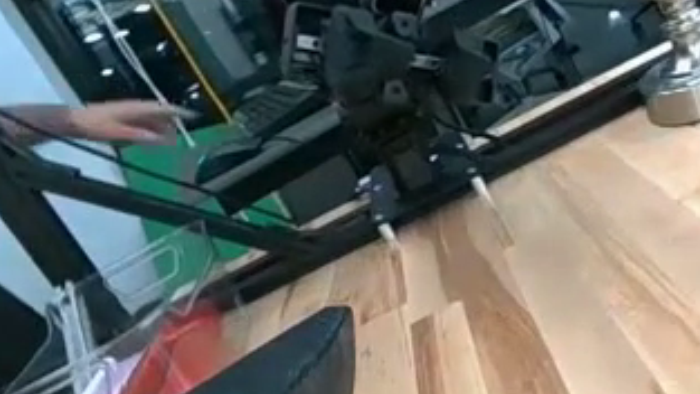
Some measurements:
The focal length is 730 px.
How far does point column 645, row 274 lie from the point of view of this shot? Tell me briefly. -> 0.442 meters.
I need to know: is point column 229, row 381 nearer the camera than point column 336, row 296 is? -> yes
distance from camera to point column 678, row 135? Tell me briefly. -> About 0.608 meters.
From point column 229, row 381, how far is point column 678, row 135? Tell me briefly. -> ~0.613 meters
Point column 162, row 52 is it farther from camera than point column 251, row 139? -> yes
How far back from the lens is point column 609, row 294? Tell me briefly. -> Looks like 0.444 meters.
